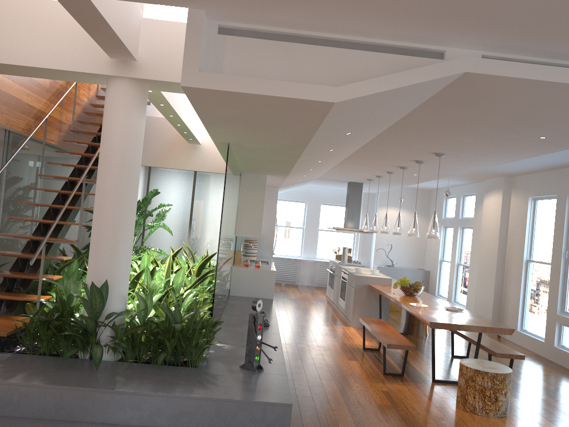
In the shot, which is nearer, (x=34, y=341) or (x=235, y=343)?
(x=34, y=341)

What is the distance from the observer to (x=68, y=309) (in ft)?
12.7

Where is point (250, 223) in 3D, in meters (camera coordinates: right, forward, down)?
(-0.52, 7.59, 0.16)

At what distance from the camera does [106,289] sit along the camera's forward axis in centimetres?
377

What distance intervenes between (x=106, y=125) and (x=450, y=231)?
29.6ft

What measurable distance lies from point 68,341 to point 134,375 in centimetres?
63

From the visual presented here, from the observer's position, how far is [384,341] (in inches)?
210

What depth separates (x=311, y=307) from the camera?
936 cm

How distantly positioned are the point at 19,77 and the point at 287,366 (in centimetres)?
422

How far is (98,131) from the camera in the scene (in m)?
6.79

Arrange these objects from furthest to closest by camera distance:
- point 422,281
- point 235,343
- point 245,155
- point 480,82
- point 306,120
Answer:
point 422,281, point 245,155, point 235,343, point 306,120, point 480,82

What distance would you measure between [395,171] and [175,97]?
3.77 metres

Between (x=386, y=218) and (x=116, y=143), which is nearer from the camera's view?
(x=116, y=143)

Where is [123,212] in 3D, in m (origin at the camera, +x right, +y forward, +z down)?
(-1.27, 3.88, -0.01)

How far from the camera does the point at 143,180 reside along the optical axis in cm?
817

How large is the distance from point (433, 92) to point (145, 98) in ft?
7.36

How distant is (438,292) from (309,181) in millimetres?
4030

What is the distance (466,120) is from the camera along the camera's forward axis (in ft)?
13.1

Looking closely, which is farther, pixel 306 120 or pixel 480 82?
pixel 306 120

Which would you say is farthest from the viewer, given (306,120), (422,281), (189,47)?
(422,281)

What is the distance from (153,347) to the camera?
386cm

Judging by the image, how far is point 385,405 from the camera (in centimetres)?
447

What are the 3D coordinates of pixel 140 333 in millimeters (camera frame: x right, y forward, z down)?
(-1119, 3823, 929)
